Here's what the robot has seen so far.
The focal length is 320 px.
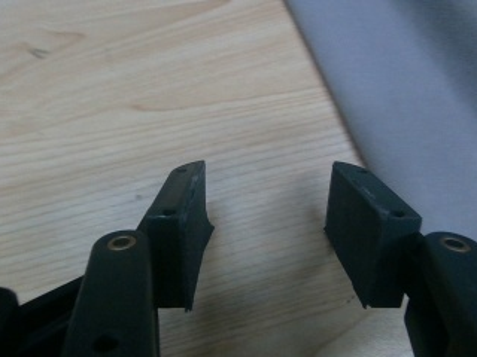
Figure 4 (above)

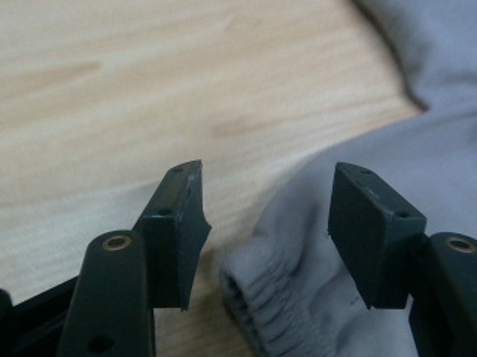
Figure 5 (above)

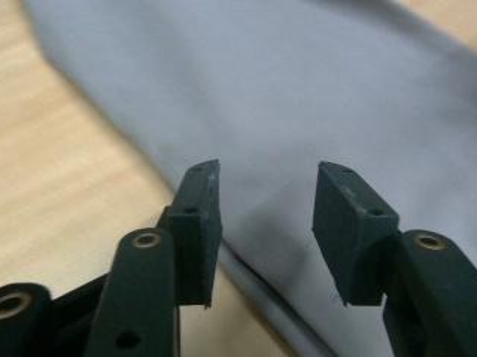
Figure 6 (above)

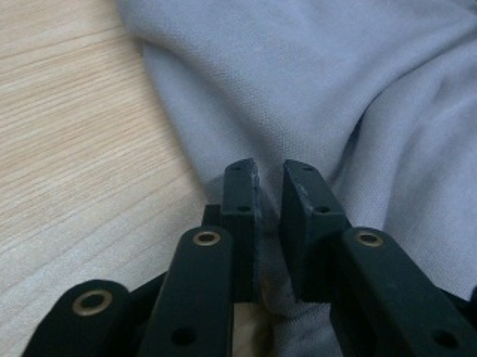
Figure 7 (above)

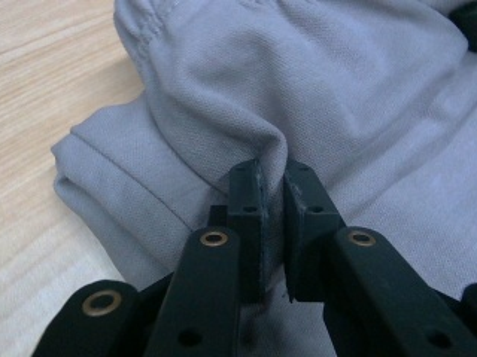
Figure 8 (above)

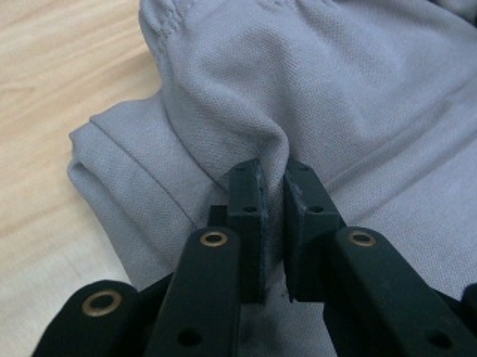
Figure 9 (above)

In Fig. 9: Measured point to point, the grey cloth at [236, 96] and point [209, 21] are 2.7 cm apart.
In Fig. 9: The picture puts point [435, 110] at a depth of 11.2 cm.
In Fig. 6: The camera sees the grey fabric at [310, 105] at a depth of 17.0 cm.
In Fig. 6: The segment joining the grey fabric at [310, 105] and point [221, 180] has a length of 6.5 cm.
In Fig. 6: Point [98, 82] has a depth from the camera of 17.8 cm.
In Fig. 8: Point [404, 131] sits 10.8 cm from the camera.
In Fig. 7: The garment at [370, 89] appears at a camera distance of 13.0 cm.
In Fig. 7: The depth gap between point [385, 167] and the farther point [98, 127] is 2.2 cm.
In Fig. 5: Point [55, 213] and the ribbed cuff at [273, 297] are 8.2 cm apart.
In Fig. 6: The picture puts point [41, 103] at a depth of 17.0 cm.
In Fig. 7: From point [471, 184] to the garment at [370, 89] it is 5.0 cm.
